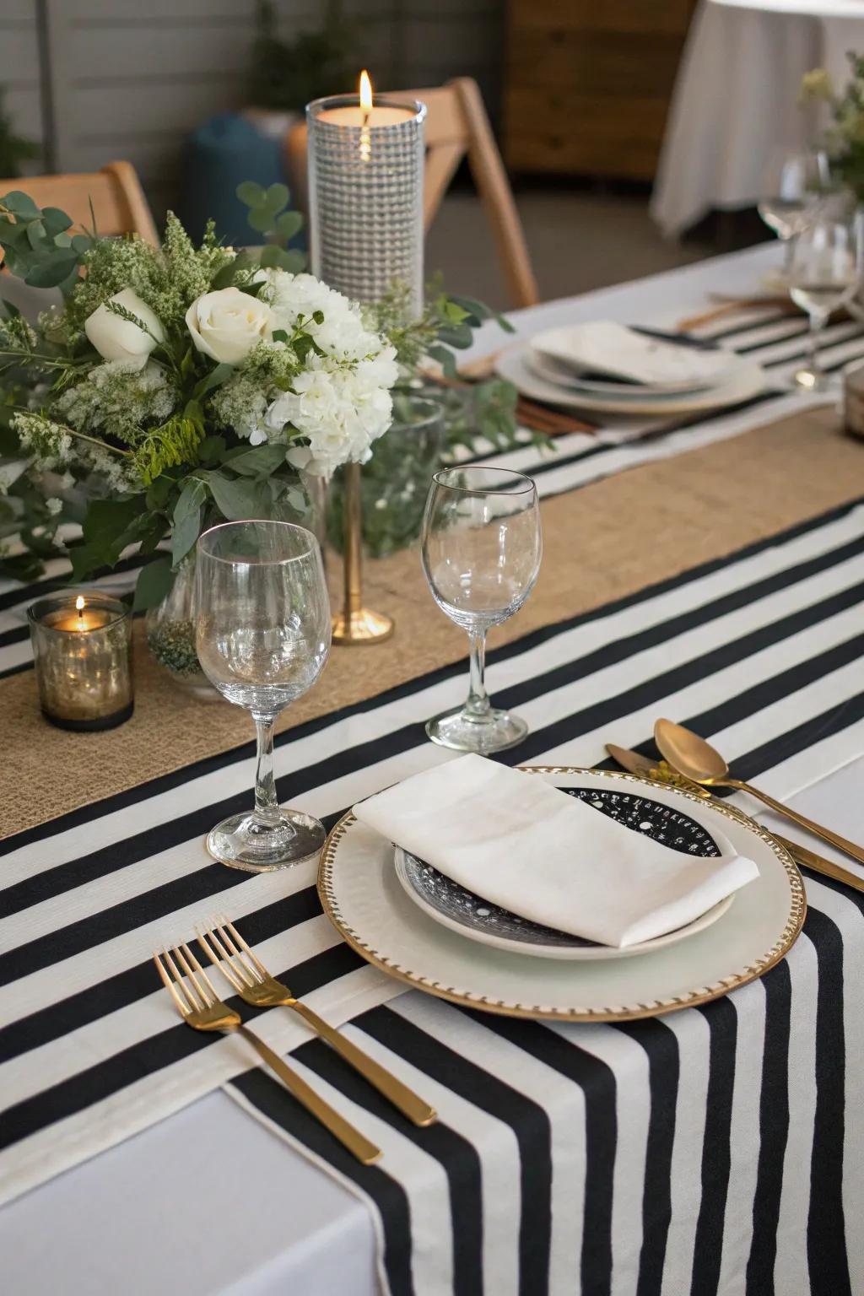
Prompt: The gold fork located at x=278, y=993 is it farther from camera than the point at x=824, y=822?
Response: no

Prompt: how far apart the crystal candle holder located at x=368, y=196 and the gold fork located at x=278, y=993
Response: 0.80 m

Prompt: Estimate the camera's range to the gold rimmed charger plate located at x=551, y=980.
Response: 1.27 m

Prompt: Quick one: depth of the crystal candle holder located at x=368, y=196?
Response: 1.84 m

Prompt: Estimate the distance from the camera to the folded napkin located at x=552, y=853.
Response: 1.35 m

